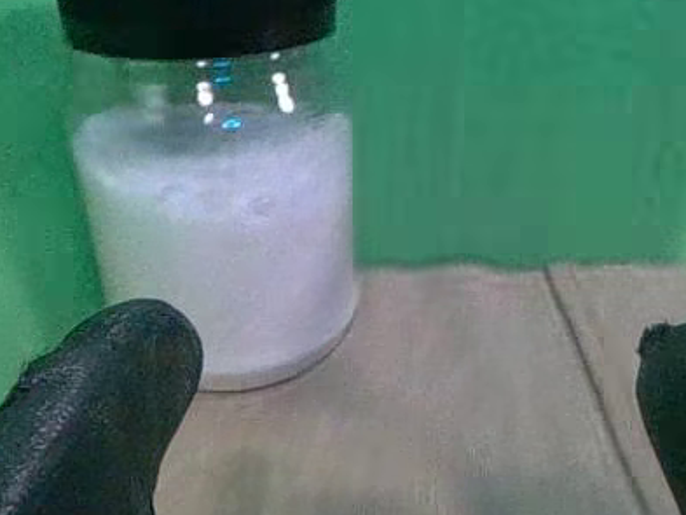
Relative to the camera, the point at x=273, y=505 sits at a depth of 241 mm.
The real-world distance between the point at x=273, y=505 and the point at x=458, y=44 is approximately 204 mm.
The point at x=477, y=456 has a depth from the camera of 260 mm.
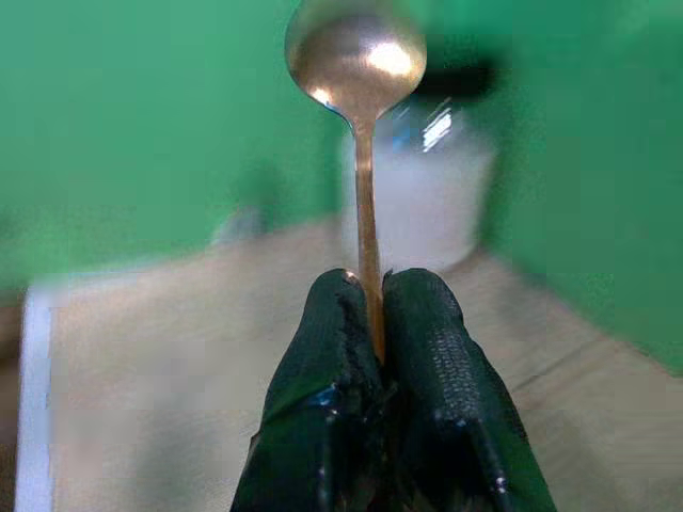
Relative to the camera, the spoon at x=363, y=128 sits at a depth of 117 mm.
The real-world distance between the point at x=192, y=172 and the spoon at x=363, y=128 is approximately 235 mm.
The point at x=94, y=461 has a depth from the camera of 223 mm.
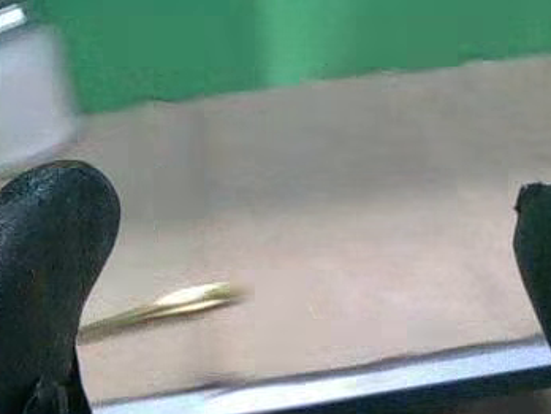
Relative to the camera, the gold spoon at x=165, y=305 sits at a depth of 341 mm.
The real-world distance between the point at x=258, y=349 and the gold spoon at x=165, y=305 is approximately 59 mm.
The point at x=268, y=254 has a depth from the camera of 371 mm.
